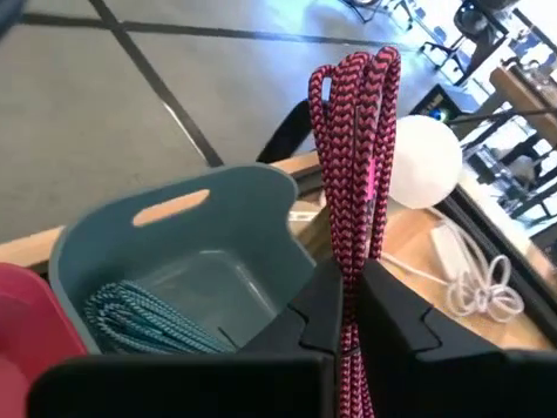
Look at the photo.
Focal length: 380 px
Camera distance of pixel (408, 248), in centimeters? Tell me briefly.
Measured from the camera, pixel (408, 248) is 38.8 cm away.
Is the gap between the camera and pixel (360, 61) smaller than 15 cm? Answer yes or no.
Yes.
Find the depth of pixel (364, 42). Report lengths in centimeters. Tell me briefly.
From where the picture was taken, pixel (364, 42) is about 334.0 cm away.
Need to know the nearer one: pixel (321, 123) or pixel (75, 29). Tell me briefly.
Looking at pixel (321, 123) and pixel (75, 29), the camera sits closer to pixel (321, 123).
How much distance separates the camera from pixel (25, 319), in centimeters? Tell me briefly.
The depth of pixel (25, 319) is 15.7 cm.
